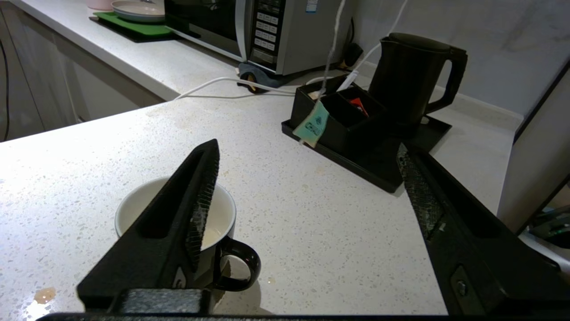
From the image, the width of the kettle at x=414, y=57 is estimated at 18.1 cm.
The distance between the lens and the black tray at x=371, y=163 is 50.8 cm.
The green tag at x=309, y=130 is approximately 3.8 cm in width.
